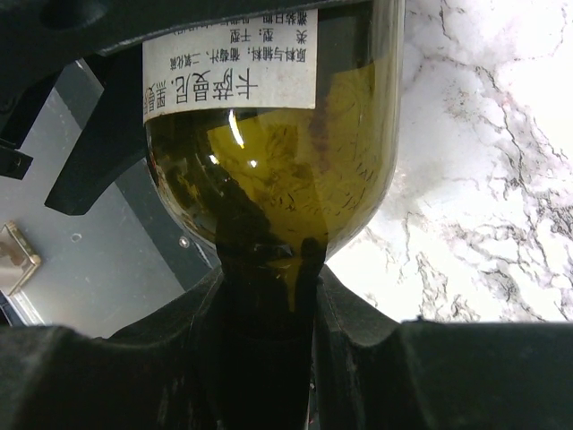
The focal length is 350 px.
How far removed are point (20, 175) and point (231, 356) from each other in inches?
3.70

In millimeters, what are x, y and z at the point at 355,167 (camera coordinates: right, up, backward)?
(16, 12, -86)

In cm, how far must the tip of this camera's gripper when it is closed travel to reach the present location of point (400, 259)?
14.7

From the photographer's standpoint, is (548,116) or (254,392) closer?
(254,392)

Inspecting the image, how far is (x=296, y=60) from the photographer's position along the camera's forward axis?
0.237 ft

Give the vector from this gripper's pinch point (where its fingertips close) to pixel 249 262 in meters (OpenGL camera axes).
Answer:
(-0.005, 0.007, 0.053)

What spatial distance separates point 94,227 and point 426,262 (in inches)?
15.09

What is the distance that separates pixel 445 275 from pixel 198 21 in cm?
24.4

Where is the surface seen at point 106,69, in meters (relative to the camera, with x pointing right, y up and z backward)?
(-0.066, 0.054, -0.126)

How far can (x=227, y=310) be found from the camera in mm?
108

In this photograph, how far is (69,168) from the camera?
127 mm

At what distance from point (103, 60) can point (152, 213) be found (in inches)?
10.45

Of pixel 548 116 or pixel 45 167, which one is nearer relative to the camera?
pixel 548 116

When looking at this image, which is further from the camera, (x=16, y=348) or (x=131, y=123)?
(x=131, y=123)

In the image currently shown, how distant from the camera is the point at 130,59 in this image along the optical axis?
0.13m

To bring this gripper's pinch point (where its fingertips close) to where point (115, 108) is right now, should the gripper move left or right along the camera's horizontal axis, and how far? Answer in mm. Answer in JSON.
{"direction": "left", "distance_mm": 59}

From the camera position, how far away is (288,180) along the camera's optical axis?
0.08 metres

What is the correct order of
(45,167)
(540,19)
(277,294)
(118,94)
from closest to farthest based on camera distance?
1. (277,294)
2. (118,94)
3. (540,19)
4. (45,167)

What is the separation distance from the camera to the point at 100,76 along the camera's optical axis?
0.12 meters

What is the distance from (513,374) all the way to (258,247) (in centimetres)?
6.6

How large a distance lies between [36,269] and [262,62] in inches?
24.15

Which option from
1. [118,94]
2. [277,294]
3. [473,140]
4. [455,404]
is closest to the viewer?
[455,404]

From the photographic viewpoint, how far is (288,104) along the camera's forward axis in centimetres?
7.7

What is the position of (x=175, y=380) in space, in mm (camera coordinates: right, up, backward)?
(-20, -28, -60)

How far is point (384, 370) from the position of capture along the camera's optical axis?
37mm

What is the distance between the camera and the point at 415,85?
0.22m

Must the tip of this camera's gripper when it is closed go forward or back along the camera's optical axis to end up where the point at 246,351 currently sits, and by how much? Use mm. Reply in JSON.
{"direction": "back", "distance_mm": 42}
